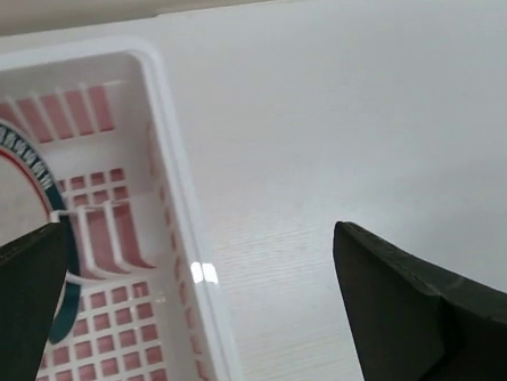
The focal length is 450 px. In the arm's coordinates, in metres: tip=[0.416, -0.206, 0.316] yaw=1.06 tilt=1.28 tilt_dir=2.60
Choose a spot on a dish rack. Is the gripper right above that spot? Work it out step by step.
Dish rack: pixel (145, 377)
Where the gripper would land: (183, 313)
Gap right in the picture ≈ -0.032 m
Gap up in the picture ≈ -0.050 m
Picture right, in the arm's axes = (cos(yaw), sin(yaw)) = (cos(1.06), sin(1.06)) = (0.489, 0.872)
Picture up, in the arm's axes = (-sin(yaw), cos(yaw)) = (-0.872, 0.489)
Move = gap right × picture right + gap up × picture up = -0.032 × (0.489, 0.872) + (-0.050) × (-0.872, 0.489) = (0.028, -0.052) m
Target = tip + move = (0.416, -0.206) + (0.028, -0.052) = (0.444, -0.258) m
Length of the move = √(0.028² + (-0.052)²) = 0.059 m
Lined up (within 0.02 m)? 0.059 ≥ 0.02, so no
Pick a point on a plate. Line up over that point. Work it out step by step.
Plate: pixel (5, 194)
Where the gripper would land: (183, 313)
Gap right in the picture ≈ -0.141 m
Gap up in the picture ≈ 0.084 m
Picture right, in the arm's axes = (cos(yaw), sin(yaw)) = (cos(1.06), sin(1.06)) = (0.489, 0.872)
Picture up, in the arm's axes = (-sin(yaw), cos(yaw)) = (-0.872, 0.489)
Move = gap right × picture right + gap up × picture up = -0.141 × (0.489, 0.872) + 0.084 × (-0.872, 0.489) = (-0.142, -0.082) m
Target = tip + move = (0.416, -0.206) + (-0.142, -0.082) = (0.274, -0.288) m
Length of the move = √((-0.142)² + (-0.082)²) = 0.164 m
Lined up already (within 0.02 m)? 0.164 ≥ 0.02, so no
